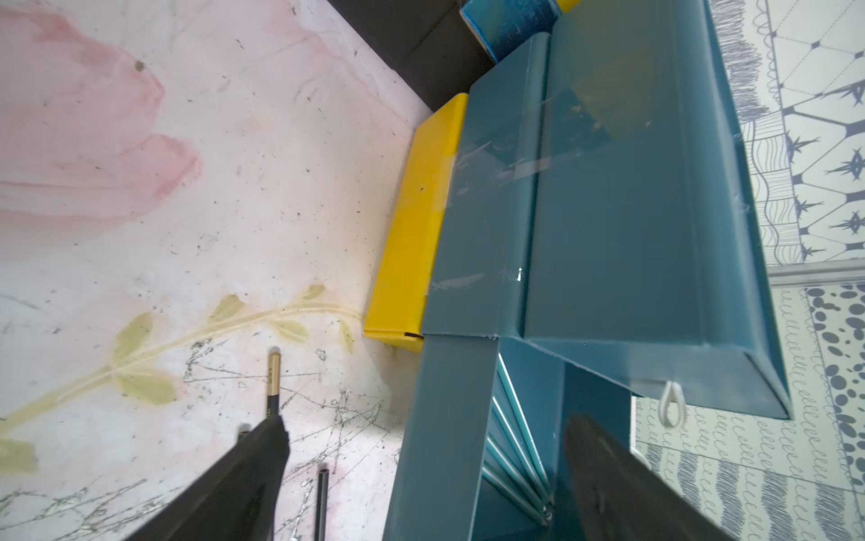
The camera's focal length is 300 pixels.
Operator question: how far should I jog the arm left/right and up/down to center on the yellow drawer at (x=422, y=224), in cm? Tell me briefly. Shift 0.3 cm left and 0.7 cm up.
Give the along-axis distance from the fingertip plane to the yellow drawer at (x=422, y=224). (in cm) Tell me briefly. Around 16.3 cm forward.
